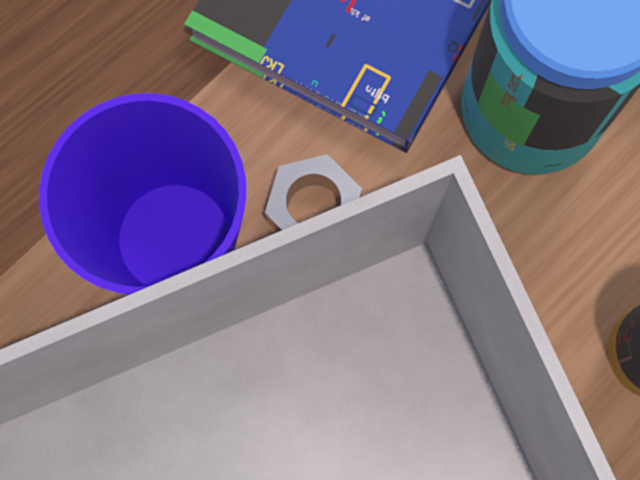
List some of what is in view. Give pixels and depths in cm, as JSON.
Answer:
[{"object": "cup", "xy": [142, 192], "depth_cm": 50.6}]

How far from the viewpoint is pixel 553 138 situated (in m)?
0.453

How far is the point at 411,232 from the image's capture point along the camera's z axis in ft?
1.520

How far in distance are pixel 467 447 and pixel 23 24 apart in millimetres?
289

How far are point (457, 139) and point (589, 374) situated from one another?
0.404 feet

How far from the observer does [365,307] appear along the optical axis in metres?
0.497

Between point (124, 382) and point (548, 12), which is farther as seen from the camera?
point (124, 382)

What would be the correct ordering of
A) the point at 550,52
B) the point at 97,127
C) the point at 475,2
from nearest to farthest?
the point at 550,52
the point at 97,127
the point at 475,2

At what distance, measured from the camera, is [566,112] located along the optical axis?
1.381ft

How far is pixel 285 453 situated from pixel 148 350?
0.076 meters

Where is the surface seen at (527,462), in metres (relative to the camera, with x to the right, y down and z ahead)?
(0.091, 0.097, 0.481)

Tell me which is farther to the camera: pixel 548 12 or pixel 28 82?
pixel 28 82

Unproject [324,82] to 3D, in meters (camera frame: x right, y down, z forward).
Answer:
(0.002, -0.072, 0.502)

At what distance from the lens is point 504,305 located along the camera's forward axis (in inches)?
15.65

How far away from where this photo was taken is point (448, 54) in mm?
504

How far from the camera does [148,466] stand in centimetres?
48.4

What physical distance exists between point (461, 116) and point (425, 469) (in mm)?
164

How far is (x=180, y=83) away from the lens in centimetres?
52.5
